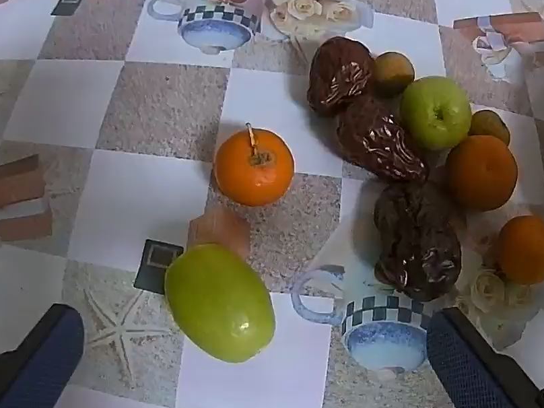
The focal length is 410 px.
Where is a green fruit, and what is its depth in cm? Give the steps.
Pixel: (219, 303)
Edges: (180, 255), (259, 350)
Size in pixels = √((259 − 180)² + (350 − 255)²) = 124 px
Physical size ≈ 4.9 cm
Distance = focal length × physical size ÷ size in pixels = 410 × 4.9 ÷ 124 = 16.2 cm
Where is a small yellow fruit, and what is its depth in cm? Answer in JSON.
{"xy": [485, 121], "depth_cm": 19.9}
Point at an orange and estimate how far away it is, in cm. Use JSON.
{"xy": [481, 166], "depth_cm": 17.9}
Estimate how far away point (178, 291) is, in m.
0.157
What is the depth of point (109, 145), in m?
0.216
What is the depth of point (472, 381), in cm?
7.9
